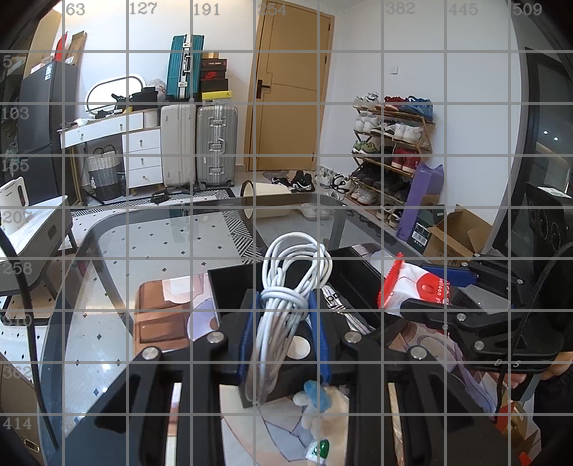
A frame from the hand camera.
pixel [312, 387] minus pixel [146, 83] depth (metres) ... -1.21
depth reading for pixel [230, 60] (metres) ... 1.62
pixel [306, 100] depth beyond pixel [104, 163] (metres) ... 0.88
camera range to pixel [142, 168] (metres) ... 1.49
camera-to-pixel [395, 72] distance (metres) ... 1.34
